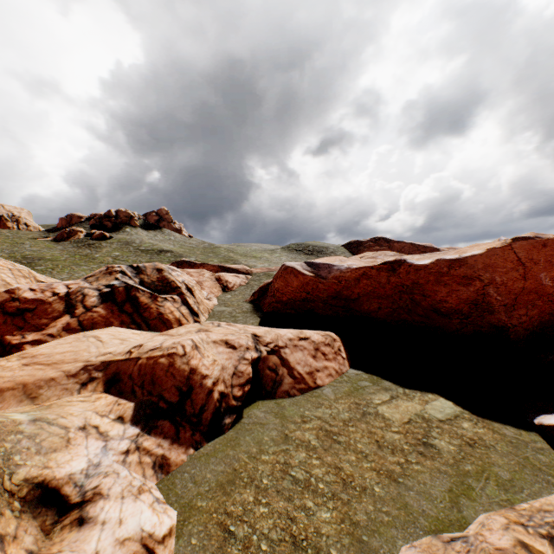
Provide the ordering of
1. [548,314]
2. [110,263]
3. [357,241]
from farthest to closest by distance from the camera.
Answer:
[357,241], [110,263], [548,314]

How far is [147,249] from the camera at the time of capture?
58.8 metres

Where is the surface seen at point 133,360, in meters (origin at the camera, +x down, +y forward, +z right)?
(4.09, 13.55, -7.01)

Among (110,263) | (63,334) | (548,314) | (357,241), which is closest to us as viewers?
(63,334)

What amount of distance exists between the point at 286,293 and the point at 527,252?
66.7ft

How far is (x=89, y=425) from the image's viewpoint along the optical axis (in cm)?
1033

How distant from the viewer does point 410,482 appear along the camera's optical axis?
11.0m

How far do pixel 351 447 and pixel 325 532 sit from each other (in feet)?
13.4

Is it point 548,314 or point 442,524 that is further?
point 548,314

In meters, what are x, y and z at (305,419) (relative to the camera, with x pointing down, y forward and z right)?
(7.37, 14.34, 1.46)

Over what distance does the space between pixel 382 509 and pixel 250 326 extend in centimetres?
1217

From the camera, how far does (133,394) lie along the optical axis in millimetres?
12648

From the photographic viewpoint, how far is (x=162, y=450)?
11.0 m

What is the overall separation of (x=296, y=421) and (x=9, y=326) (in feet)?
64.2

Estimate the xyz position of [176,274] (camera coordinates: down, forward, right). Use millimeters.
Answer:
(-218, 27891, -10154)

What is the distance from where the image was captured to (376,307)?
26.8 metres

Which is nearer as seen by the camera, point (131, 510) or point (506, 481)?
point (131, 510)

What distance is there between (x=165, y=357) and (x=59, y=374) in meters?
5.48

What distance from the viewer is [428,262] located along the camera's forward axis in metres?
23.0

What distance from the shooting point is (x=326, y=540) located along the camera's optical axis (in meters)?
8.86

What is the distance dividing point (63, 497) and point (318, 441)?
9570mm

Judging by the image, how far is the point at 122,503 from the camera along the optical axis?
28.3 feet

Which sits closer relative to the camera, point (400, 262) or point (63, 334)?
point (63, 334)
